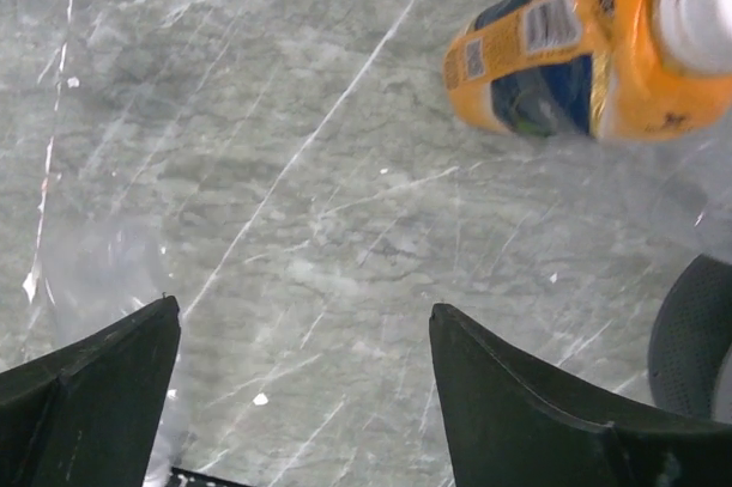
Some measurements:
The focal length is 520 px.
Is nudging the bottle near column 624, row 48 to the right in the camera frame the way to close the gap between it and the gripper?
No

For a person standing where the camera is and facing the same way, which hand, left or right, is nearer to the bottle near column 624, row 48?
Right

